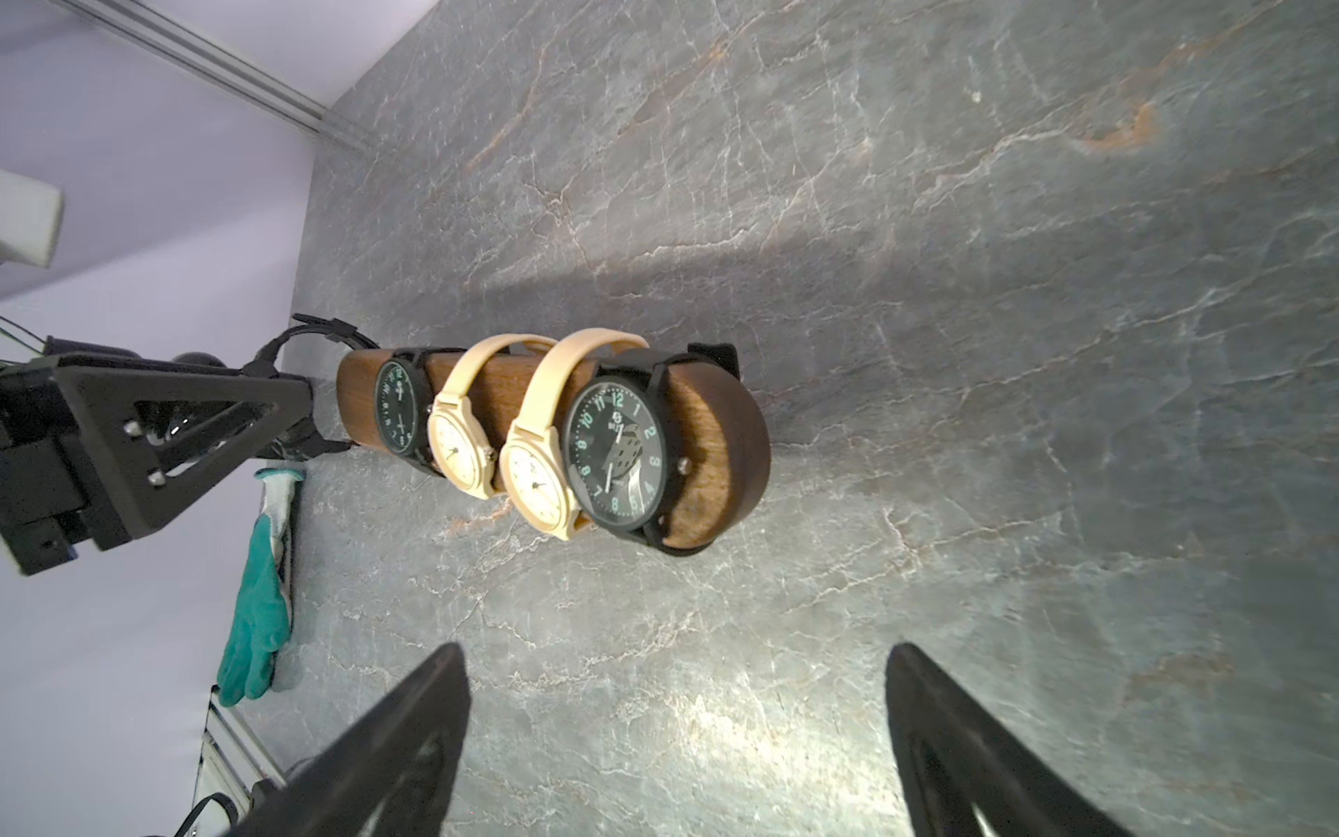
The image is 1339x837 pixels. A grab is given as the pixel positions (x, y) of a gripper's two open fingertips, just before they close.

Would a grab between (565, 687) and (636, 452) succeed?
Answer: No

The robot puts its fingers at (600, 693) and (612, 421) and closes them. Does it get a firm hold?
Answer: No

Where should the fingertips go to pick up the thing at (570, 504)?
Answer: [[642, 570], [665, 306]]

